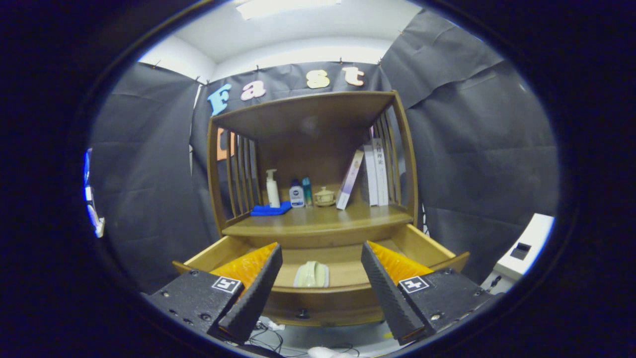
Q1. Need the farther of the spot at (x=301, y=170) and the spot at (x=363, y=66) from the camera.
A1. the spot at (x=363, y=66)

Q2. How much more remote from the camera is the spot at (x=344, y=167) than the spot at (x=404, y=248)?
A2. 14.1 inches behind.

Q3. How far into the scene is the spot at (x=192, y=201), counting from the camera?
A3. Roughly 35.9 inches from the viewpoint.

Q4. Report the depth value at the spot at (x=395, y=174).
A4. Maybe 17.8 inches.

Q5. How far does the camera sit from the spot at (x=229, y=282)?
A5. Somewhere near 2.4 inches.

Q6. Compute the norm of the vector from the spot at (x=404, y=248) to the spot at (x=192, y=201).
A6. Looks like 53.0 inches.

